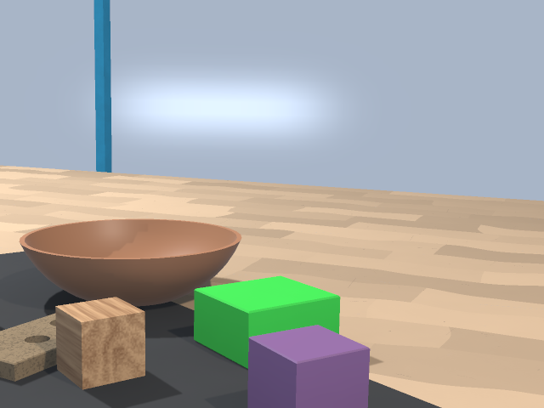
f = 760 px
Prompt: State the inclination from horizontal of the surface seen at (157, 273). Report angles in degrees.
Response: Approximately 58°.

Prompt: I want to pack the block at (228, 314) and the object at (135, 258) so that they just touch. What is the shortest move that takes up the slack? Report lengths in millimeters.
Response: Approximately 37mm.

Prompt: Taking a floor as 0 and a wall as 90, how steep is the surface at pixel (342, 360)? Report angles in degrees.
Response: Approximately 90°.

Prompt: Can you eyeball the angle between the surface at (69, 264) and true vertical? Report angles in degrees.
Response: Approximately 26°.

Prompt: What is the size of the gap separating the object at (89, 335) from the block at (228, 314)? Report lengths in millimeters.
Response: Approximately 43mm.

